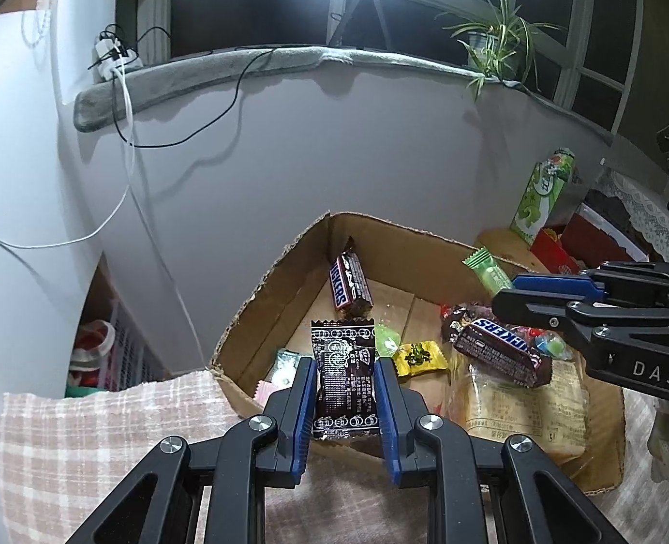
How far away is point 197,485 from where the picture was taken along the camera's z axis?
0.061m

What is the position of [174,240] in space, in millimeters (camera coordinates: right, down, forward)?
(-324, -68, 541)

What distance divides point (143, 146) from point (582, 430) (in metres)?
0.616

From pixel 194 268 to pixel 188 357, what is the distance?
346 millimetres

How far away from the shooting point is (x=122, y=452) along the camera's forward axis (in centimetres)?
13.9

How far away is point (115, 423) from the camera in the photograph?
0.153m

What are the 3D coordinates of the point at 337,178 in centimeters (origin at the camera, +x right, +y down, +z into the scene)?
(0.5, -18.4, 56.8)

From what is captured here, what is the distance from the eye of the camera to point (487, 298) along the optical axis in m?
0.235

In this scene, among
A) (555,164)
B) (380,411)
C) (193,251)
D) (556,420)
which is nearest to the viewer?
(380,411)

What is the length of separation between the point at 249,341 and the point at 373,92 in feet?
1.593

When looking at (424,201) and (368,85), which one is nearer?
(368,85)

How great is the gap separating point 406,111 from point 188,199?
444mm

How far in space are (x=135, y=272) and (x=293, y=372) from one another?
551mm

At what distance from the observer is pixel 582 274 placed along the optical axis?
12.8 cm

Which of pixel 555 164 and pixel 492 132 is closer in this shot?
pixel 492 132

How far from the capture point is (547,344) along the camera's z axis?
183 millimetres

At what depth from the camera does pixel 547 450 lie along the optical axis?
0.121 metres

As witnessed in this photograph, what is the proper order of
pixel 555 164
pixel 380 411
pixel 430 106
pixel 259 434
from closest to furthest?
pixel 259 434 < pixel 380 411 < pixel 430 106 < pixel 555 164

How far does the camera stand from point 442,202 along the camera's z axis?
0.690 metres

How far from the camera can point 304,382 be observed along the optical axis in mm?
101

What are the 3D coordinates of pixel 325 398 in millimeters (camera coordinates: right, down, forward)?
(-4, 51, 113)

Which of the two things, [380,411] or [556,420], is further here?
[556,420]

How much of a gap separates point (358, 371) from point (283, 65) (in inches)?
18.55
